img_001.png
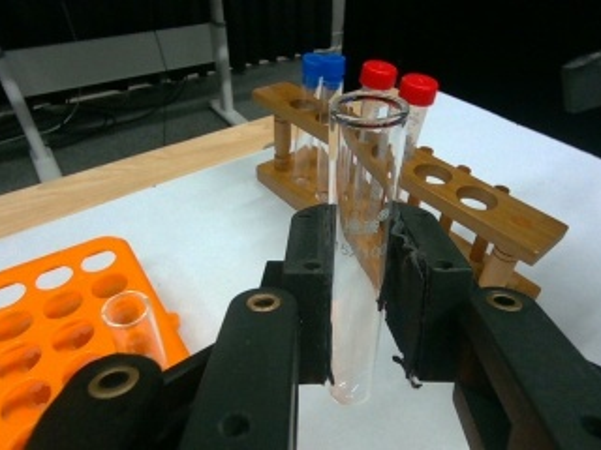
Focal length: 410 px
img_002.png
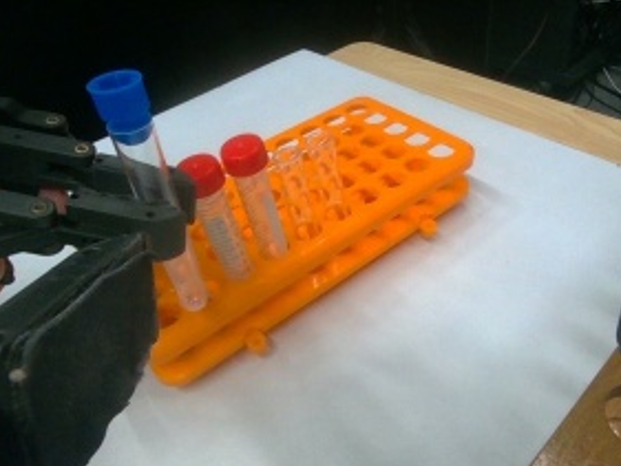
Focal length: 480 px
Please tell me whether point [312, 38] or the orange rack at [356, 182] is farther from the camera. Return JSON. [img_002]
{"result": "point [312, 38]"}

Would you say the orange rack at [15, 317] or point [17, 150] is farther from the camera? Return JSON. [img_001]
{"result": "point [17, 150]"}

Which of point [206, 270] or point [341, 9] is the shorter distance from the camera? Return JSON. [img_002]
{"result": "point [206, 270]"}

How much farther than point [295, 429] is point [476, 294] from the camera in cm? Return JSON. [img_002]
{"result_cm": 4.2}

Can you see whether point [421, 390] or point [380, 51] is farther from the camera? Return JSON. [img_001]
{"result": "point [380, 51]"}

